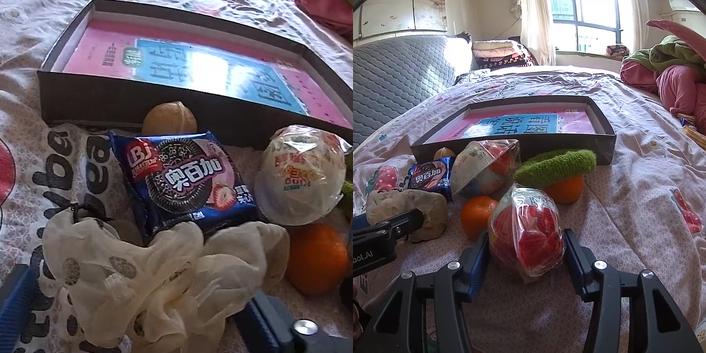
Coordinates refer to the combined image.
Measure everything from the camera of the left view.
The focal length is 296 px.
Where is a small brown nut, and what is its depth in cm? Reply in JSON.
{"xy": [169, 118], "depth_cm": 16.1}
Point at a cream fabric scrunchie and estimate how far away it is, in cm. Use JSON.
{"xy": [161, 283], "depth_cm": 8.5}
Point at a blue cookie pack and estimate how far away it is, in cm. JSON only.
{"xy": [180, 183], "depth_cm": 13.0}
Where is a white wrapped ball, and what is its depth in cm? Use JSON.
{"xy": [302, 180], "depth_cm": 12.6}
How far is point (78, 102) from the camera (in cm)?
17.8
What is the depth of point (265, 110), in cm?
17.3
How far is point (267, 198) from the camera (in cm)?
14.2
